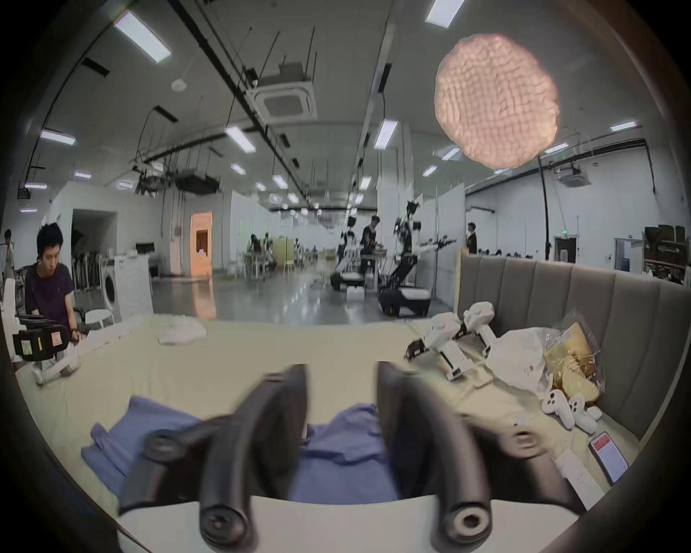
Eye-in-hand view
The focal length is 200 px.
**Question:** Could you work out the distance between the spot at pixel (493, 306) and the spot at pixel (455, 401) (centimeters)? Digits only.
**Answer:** 49.7

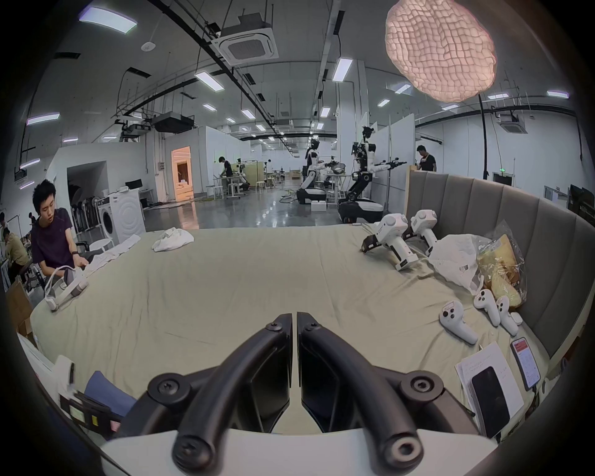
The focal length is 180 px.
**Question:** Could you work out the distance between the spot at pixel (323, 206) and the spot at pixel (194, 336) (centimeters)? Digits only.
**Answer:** 332.9

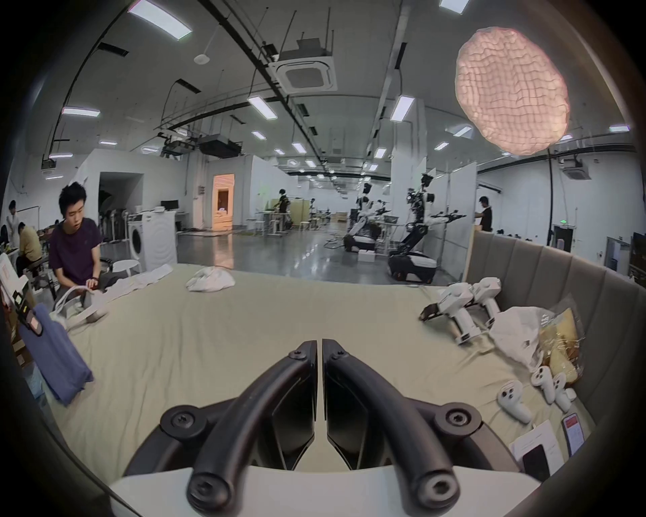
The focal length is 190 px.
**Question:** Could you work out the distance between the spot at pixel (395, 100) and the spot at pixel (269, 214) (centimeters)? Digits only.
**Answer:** 587.7

